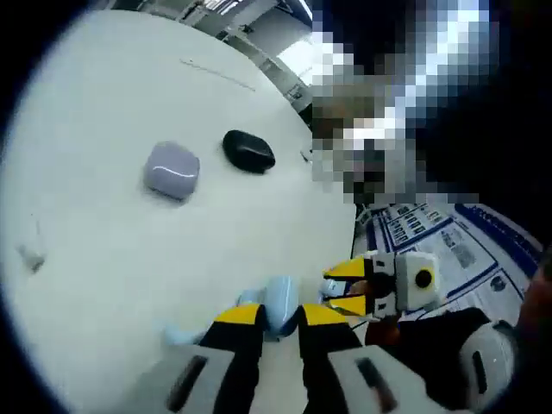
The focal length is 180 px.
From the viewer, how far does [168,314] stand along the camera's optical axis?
9.4 cm

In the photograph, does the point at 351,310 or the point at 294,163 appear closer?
the point at 351,310

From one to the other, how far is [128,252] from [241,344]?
0.094 metres

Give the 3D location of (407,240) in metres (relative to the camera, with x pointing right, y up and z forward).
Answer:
(1.940, -0.322, 2.240)

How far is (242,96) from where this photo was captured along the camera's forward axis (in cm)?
37.8

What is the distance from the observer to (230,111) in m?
0.290

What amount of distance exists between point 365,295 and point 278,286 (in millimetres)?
102

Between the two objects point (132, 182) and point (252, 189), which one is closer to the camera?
point (132, 182)

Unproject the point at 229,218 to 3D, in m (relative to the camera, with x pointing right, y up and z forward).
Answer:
(-0.051, 0.000, 0.184)

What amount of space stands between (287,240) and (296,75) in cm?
508.5

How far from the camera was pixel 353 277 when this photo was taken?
0.156 meters

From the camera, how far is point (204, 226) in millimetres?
154

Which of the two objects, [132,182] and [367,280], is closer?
[132,182]

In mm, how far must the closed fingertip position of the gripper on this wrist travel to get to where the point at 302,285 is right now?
120

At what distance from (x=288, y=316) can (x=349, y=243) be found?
1.492 ft

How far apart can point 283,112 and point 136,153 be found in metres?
0.612

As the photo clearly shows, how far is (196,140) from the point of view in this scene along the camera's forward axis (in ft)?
0.621

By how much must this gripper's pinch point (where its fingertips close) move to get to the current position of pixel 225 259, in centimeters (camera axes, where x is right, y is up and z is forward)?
(-4.6, 1.4, 3.2)

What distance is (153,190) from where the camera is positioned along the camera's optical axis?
12.3 centimetres

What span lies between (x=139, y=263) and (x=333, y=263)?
1.089 feet

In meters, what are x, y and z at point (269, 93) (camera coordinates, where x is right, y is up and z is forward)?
(-0.041, 0.515, 0.616)

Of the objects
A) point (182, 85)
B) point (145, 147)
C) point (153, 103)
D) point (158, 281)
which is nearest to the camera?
point (158, 281)

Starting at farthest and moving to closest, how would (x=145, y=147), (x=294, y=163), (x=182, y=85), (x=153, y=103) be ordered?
(x=294, y=163), (x=182, y=85), (x=153, y=103), (x=145, y=147)

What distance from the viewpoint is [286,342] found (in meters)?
0.163

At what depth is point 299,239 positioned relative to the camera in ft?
0.919

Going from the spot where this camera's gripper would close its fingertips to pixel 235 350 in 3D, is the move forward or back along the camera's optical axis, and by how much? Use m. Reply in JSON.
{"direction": "back", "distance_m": 0.066}

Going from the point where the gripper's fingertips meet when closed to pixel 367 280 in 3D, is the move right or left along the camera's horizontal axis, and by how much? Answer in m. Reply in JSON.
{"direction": "right", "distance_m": 0.102}
